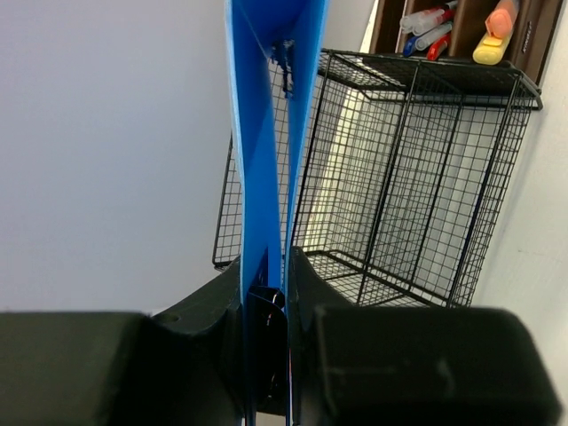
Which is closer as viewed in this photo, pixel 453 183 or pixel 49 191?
pixel 49 191

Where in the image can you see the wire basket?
(417, 177)

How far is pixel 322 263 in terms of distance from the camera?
56.2cm

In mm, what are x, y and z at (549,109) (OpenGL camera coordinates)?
(279, 114, -363)

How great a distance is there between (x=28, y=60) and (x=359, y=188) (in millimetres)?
423

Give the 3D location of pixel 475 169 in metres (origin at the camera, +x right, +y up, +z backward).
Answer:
(0.227, 0.057, -0.414)

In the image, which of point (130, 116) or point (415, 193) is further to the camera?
point (415, 193)

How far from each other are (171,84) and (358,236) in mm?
337

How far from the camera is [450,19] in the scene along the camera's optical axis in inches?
13.77

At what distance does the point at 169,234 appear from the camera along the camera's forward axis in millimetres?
448

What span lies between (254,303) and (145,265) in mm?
377

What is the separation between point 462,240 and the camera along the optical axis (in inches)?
16.93

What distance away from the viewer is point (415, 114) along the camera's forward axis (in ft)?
1.526

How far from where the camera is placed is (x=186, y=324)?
69mm

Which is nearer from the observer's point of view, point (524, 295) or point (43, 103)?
point (43, 103)

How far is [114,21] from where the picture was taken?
323 millimetres

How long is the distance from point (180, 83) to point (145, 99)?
0.044 metres

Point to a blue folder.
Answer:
(267, 133)

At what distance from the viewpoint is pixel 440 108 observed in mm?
438
